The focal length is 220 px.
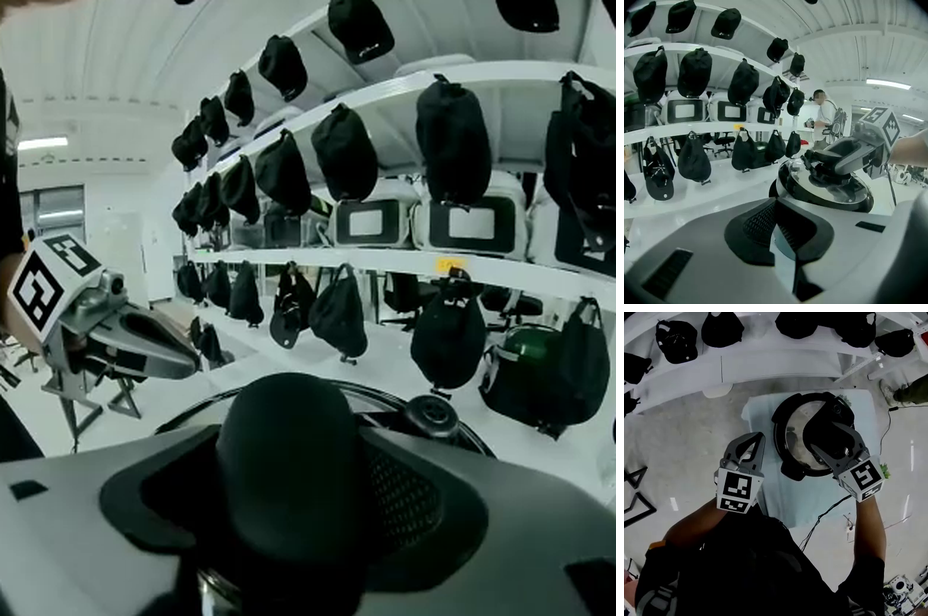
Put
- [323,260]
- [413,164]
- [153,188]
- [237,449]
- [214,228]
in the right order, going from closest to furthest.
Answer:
1. [237,449]
2. [323,260]
3. [413,164]
4. [214,228]
5. [153,188]

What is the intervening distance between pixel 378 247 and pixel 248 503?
0.759 metres

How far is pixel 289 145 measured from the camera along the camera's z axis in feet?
1.834

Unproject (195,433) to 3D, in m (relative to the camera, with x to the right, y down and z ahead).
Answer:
(-0.050, 0.057, 0.084)

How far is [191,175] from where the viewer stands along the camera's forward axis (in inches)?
44.08

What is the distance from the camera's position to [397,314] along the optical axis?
2175mm

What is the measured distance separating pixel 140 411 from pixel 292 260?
63.01 inches

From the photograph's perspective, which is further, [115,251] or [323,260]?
[115,251]

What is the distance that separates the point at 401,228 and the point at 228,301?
773 mm

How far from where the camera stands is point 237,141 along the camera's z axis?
0.977 m

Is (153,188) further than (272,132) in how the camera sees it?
Yes

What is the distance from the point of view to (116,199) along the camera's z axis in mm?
2748

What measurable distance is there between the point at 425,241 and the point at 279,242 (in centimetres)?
58.8

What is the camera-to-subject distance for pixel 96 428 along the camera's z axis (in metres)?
1.015

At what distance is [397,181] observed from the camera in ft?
2.116

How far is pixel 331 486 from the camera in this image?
7.2 cm

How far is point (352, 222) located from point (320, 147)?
0.339m

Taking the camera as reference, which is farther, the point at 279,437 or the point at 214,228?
the point at 214,228

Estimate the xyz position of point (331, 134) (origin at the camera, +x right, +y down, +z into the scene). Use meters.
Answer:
(0.060, -0.384, 0.423)

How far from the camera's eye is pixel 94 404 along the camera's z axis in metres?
1.187

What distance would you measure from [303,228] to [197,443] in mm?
859

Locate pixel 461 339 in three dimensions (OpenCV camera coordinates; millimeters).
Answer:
(278, 54, 362)

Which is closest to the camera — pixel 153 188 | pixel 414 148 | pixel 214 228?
pixel 414 148
